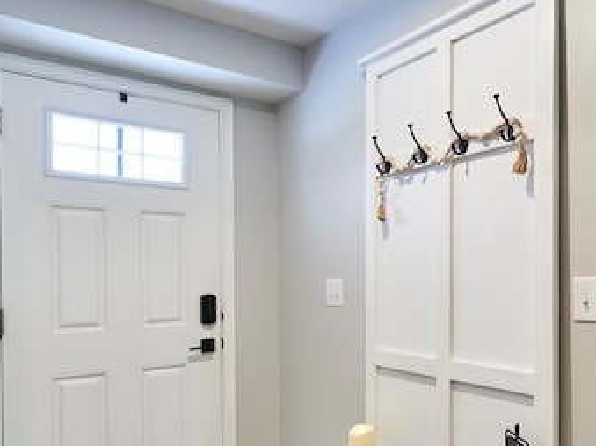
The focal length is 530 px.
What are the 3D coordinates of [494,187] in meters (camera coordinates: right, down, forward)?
(0.66, -0.12, 1.71)

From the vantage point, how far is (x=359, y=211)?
2413 millimetres

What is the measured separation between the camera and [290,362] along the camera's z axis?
2.87 meters

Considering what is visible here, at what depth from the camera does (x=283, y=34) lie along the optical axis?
2774mm

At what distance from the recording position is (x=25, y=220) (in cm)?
247

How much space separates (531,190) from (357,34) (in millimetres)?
1268

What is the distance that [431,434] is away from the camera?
1889 mm

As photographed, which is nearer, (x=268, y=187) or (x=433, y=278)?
(x=433, y=278)

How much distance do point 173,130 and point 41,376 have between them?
1.31 meters

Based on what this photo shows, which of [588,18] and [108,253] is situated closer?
[588,18]

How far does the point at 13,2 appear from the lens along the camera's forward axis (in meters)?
2.26

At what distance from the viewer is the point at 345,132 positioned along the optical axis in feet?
8.36

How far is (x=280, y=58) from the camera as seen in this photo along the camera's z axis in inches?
112

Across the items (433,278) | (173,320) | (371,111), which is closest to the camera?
(433,278)

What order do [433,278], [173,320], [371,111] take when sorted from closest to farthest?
[433,278] → [371,111] → [173,320]

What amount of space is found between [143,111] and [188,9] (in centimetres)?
53

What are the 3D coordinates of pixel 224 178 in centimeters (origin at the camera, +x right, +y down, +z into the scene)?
(-37, -23, 293)

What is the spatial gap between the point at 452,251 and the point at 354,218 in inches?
26.5

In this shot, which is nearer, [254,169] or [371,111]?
[371,111]

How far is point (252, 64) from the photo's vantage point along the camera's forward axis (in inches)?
108

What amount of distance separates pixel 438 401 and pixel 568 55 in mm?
1242

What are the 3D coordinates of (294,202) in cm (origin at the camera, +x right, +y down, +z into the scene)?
(0, -10, 292)

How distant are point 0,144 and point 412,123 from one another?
1.72 metres
